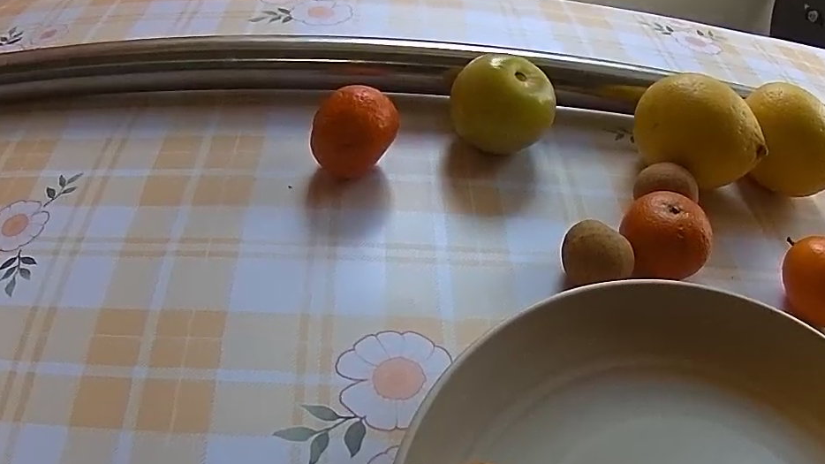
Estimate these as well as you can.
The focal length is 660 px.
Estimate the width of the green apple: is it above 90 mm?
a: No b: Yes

a: No

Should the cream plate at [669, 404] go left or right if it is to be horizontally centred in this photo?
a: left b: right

a: left

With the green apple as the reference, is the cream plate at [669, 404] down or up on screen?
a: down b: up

a: down

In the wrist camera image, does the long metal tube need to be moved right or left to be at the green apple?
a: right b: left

a: right

